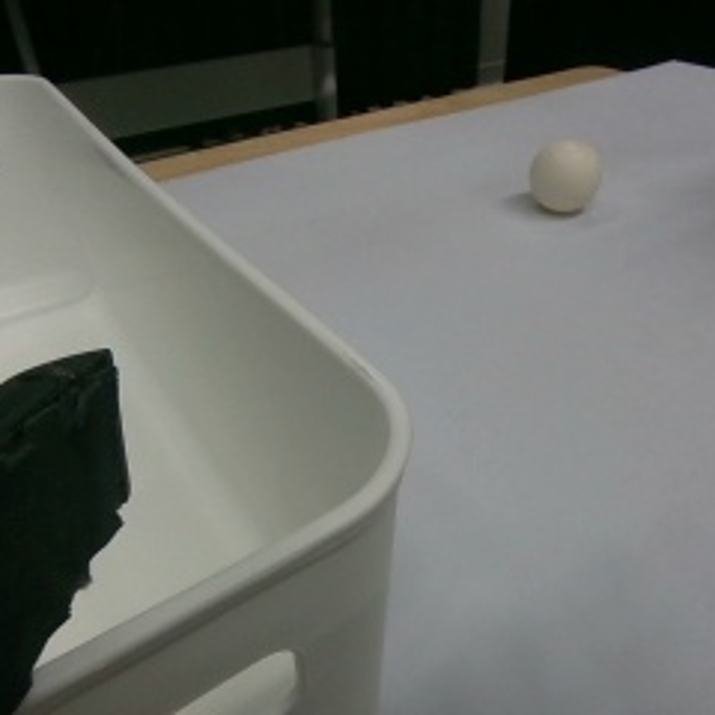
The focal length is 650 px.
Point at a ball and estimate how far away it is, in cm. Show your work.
Position in the image: (567, 174)
Opposite edges: (567, 141), (567, 213)
Apparent size = 213 − 141 = 72 px
Real size ≈ 3.9 cm
Distance = focal length × real size / apparent size = 650 × 3.9 / 72 = 35.2 cm
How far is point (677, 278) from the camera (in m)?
0.317
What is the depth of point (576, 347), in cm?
27.2
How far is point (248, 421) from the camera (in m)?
0.163
